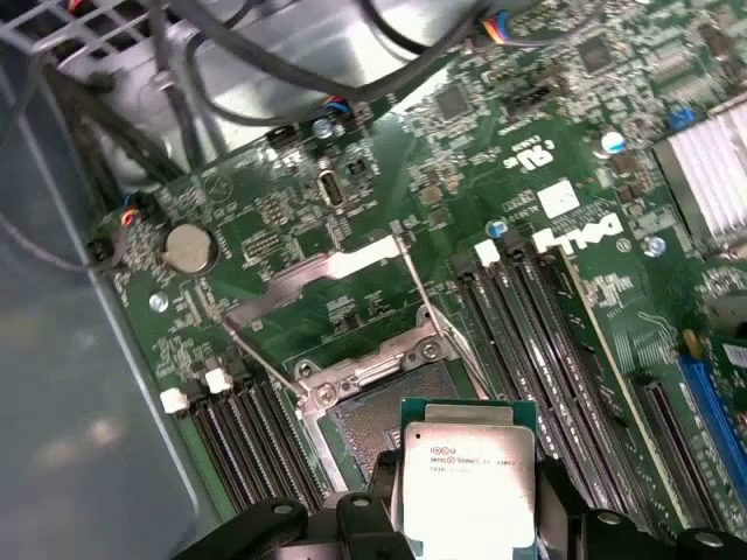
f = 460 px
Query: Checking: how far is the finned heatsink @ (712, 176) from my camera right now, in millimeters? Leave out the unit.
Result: 169
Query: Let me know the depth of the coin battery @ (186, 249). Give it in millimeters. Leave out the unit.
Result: 190
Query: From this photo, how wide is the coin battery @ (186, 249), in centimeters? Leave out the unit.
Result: 2.2
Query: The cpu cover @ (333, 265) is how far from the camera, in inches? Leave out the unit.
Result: 7.5
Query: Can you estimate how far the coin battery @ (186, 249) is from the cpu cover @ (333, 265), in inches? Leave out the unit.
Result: 2.4
